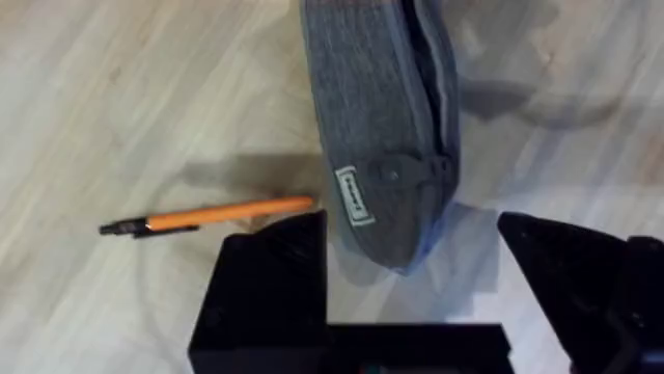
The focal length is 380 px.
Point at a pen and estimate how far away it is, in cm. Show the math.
Position in the image: (183, 221)
Endpoints: (100, 233), (313, 203)
Size in pixels = sqrt((313 - 100)^2 + (233 - 203)^2) = 215 px
Actual size: about 14.6 cm
Depth = focal length * actual size / size in pixels = 380 * 14.6 / 215 = 25.8 cm
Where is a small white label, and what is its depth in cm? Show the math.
Position in the image: (360, 217)
Endpoints: (342, 169), (364, 225)
Size in pixels = sqrt((364 - 342)^2 + (225 - 169)^2) = 60 px
Actual size: about 3.7 cm
Depth = focal length * actual size / size in pixels = 380 * 3.7 / 60 = 23.4 cm
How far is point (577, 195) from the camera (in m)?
0.29
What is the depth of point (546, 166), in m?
0.29
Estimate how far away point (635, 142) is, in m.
0.30
